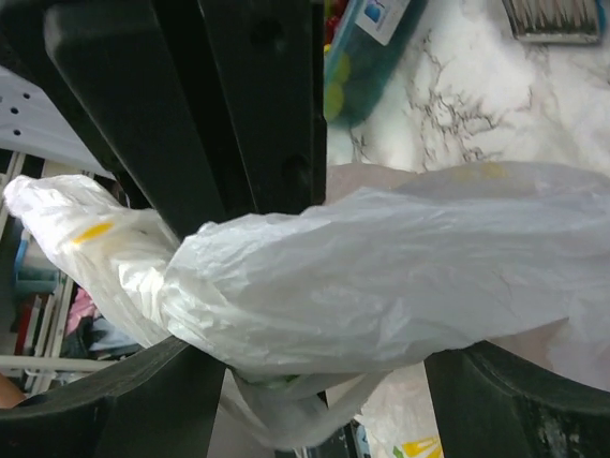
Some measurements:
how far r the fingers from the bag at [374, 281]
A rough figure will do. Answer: Roughly 2 in
